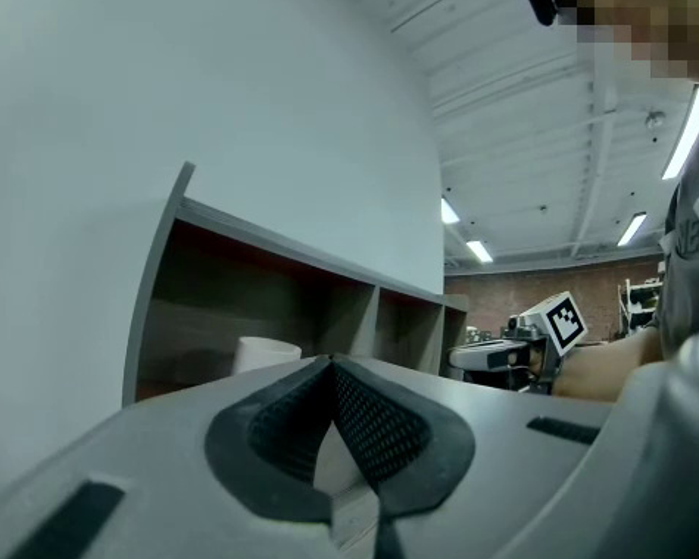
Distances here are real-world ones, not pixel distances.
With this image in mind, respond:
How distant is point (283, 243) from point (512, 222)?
418.6cm

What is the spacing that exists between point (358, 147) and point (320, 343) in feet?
1.72

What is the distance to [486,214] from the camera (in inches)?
124.73

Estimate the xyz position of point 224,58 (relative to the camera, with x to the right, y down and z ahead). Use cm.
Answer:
(-24.1, -44.2, 26.8)

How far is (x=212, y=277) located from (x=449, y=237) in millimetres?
4519

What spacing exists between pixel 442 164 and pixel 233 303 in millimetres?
2614

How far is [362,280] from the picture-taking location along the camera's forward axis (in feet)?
1.16

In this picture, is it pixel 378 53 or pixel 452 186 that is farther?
pixel 452 186

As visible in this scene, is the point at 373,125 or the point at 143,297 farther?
the point at 373,125

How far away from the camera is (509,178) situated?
88.92 inches

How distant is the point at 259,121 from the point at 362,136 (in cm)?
34.4

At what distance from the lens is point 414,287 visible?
0.71 m

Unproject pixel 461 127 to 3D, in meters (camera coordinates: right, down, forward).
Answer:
(1.080, -1.353, 1.679)

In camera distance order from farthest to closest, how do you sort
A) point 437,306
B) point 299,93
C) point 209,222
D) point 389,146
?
point 389,146, point 437,306, point 299,93, point 209,222

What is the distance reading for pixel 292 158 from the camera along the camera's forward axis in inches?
15.98

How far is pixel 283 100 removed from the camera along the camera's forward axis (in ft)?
1.25

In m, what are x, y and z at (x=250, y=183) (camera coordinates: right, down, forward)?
(-0.173, -0.169, 0.343)

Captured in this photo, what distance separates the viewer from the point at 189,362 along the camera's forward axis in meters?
0.27

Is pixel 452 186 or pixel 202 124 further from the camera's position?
pixel 452 186

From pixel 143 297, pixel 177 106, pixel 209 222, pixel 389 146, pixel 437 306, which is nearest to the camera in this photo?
pixel 143 297

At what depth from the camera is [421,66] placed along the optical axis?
1.13 metres

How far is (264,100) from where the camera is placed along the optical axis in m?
0.35

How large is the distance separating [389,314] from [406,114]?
2.848 feet
